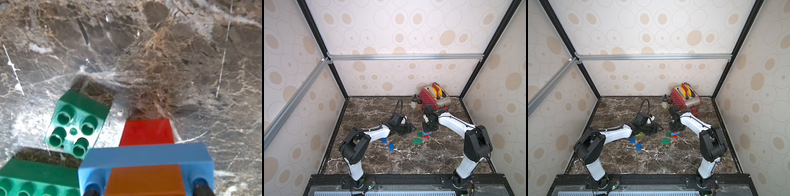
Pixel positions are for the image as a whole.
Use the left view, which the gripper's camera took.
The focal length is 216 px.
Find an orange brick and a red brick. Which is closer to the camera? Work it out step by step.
Orange brick: at (145, 193), depth ≈ 8.5 cm
Red brick: at (146, 132), depth ≈ 14.3 cm
Comparison: 8.5 < 14.3
Closer to the camera: orange brick
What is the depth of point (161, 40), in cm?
14.4
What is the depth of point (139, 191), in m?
0.085
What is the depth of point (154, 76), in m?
0.150
